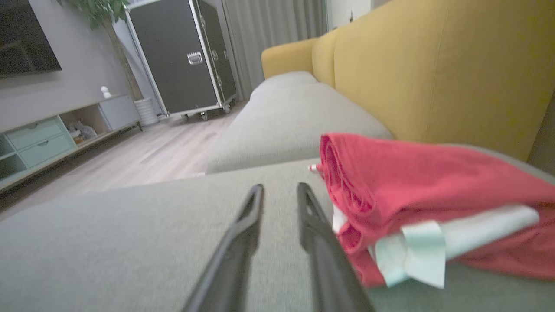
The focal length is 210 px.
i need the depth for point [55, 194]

145 cm

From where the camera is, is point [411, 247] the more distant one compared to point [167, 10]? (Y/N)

N

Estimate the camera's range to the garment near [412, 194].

18 cm

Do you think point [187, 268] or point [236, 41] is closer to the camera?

point [187, 268]

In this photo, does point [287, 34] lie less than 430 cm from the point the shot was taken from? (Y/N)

Y

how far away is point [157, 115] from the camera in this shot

319 cm

